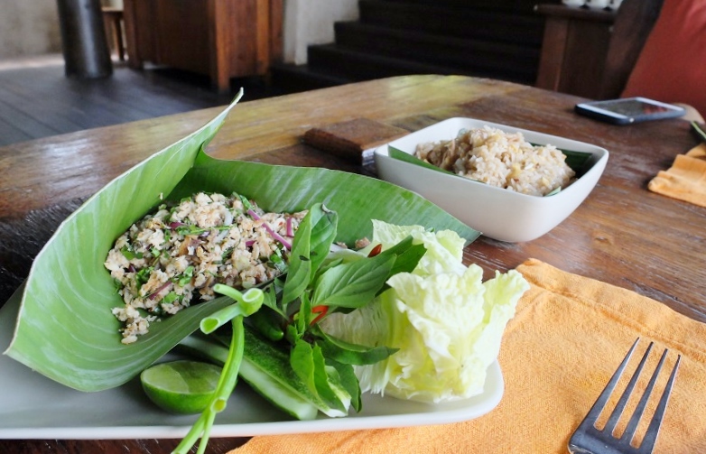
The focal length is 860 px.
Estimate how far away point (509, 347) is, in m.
0.461
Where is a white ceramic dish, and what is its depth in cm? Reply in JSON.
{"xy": [485, 197], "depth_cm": 53.1}
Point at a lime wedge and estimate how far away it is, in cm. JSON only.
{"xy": [181, 385], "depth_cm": 39.9}
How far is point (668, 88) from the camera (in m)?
1.034
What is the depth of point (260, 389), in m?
0.404
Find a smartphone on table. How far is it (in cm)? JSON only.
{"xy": [628, 110], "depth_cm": 83.0}
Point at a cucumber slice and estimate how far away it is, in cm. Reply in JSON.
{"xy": [265, 374], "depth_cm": 40.8}
